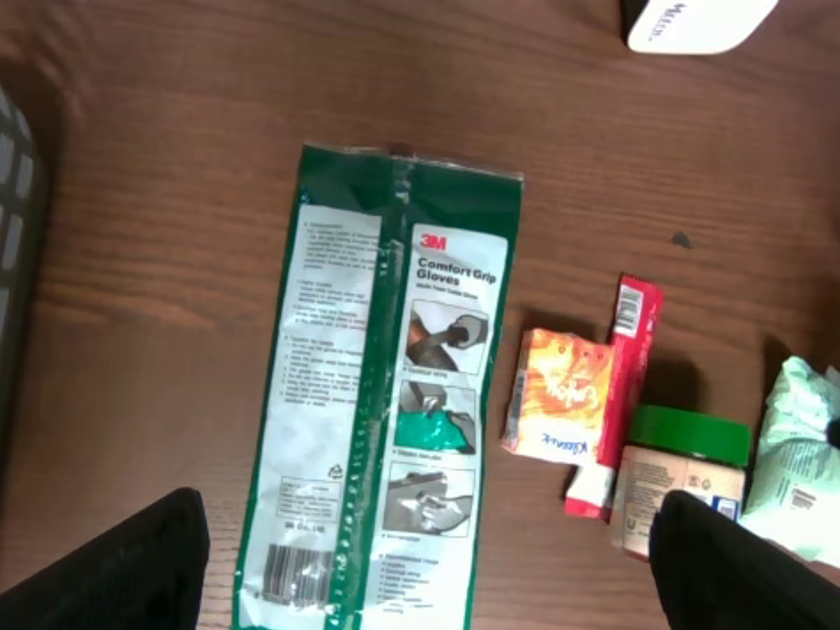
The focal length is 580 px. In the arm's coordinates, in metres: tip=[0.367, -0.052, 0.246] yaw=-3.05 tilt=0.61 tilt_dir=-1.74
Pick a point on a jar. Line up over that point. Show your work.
Jar: pixel (687, 453)
Going straight down, the gripper lands at: (348, 433)
Gap right in the picture: about 0.180 m
Gap up in the picture: about -0.009 m
Picture right, in the arm's axes = (cos(yaw), sin(yaw)) = (cos(-3.05), sin(-3.05)) = (-0.996, -0.091)
Picture up, in the arm's axes = (-sin(yaw), cos(yaw)) = (0.091, -0.996)
Move = gap right * picture right + gap up * picture up = 0.180 * (-0.996, -0.091) + (-0.009) * (0.091, -0.996) = (-0.180, -0.007) m
New position = tip + move = (0.367, -0.052) + (-0.180, -0.007) = (0.187, -0.059) m
Length of the move = sqrt((-0.180)^2 + (-0.007)^2) = 0.180 m
Already lined up (within 0.02 m)? 0.180 >= 0.02, so no
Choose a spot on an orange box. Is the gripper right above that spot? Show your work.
Orange box: pixel (559, 391)
Going straight down, the gripper lands at: (348, 433)
Gap right in the picture: about 0.122 m
Gap up in the picture: about 0.024 m
Picture right, in the arm's axes = (cos(yaw), sin(yaw)) = (cos(-3.05), sin(-3.05)) = (-0.996, -0.091)
Picture up, in the arm's axes = (-sin(yaw), cos(yaw)) = (0.091, -0.996)
Move = gap right * picture right + gap up * picture up = 0.122 * (-0.996, -0.091) + 0.024 * (0.091, -0.996) = (-0.119, -0.035) m
New position = tip + move = (0.367, -0.052) + (-0.119, -0.035) = (0.248, -0.087) m
Length of the move = sqrt((-0.119)^2 + (-0.035)^2) = 0.124 m
Lined up (within 0.02 m)? 0.124 >= 0.02, so no
